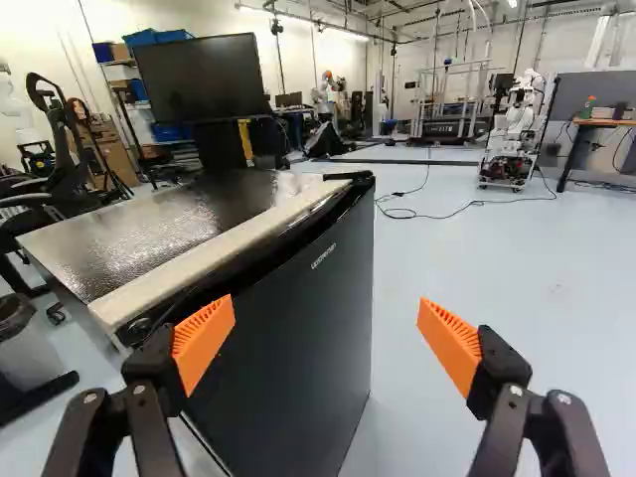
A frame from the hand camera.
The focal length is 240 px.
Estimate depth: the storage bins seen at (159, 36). 323.4cm
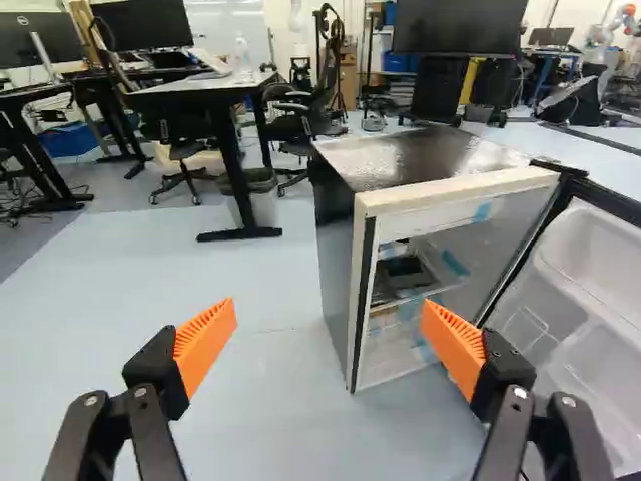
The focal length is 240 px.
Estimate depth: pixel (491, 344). 12.5cm
